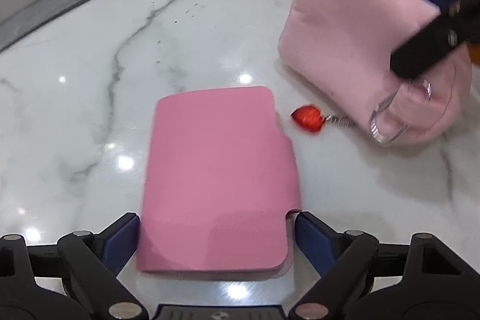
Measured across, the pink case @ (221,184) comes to 8 centimetres.
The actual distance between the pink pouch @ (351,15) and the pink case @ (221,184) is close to 11 centimetres.
